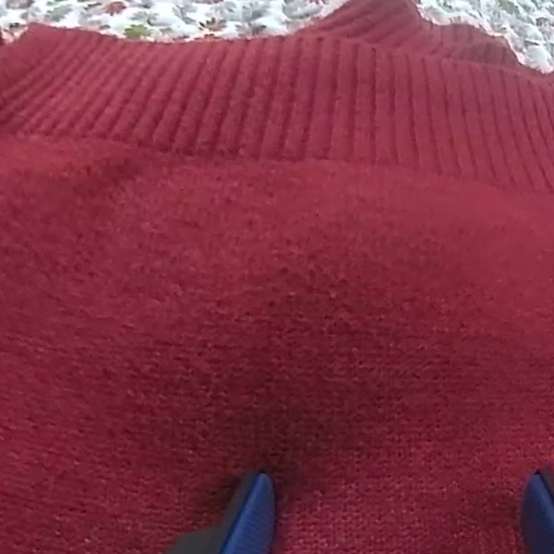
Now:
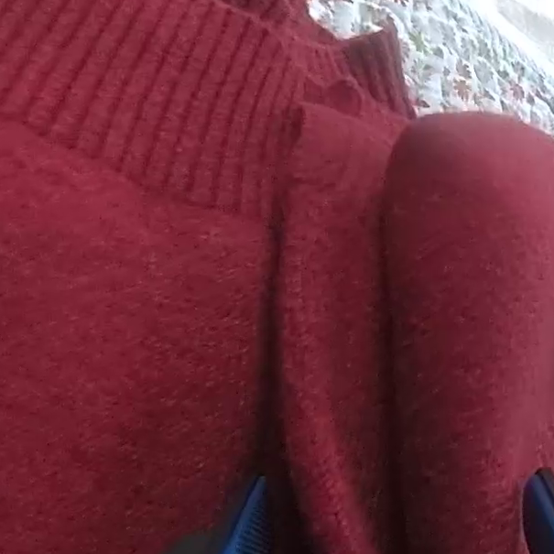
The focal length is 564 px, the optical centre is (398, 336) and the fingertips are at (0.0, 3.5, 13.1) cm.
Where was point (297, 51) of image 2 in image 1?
[541, 83]
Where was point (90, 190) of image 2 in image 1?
[468, 194]
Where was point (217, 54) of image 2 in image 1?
[495, 97]
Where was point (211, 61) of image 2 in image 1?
[494, 102]
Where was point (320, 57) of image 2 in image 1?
[552, 84]
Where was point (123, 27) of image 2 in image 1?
[423, 93]
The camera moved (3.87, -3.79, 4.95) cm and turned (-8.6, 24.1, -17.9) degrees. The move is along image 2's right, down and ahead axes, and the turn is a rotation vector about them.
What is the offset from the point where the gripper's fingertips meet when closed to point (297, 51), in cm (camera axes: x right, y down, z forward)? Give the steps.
Match in image 1: (541, 83)
Lens distortion: too large to triangulate
Depth by eye ≈ 16.9 cm
Right of the camera ≈ -3.4 cm
Down from the camera ≈ -9.5 cm
From the fingertips = (right, down, depth) − fingertips = (-3.4, -9.5, 16.9) − (0.0, 3.5, 13.1) = (-3.4, -13.0, 3.8) cm
Would the fingertips close on that exact spot? no
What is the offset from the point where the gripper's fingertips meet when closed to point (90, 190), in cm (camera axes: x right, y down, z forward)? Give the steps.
Match in image 1: (468, 194)
Lens distortion: too large to triangulate
Depth by eye ≈ 11.1 cm
Right of the camera ≈ -7.0 cm
Down from the camera ≈ -3.3 cm
From the fingertips = (right, down, depth) − fingertips = (-7.0, -3.3, 11.1) − (0.0, 3.5, 13.1) = (-7.0, -6.8, -2.0) cm
Would the fingertips close on that exact spot? no
